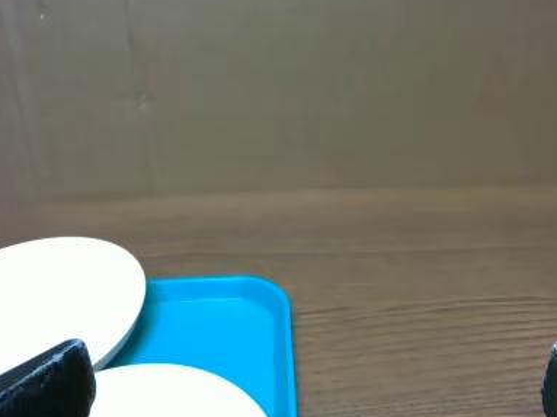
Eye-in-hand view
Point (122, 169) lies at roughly 636 mm from the camera.
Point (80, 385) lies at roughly 95 mm from the camera.
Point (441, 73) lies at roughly 561 mm from the camera.
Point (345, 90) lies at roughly 577 mm from the camera.
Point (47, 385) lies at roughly 84 mm from the camera.
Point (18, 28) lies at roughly 568 mm from the camera.
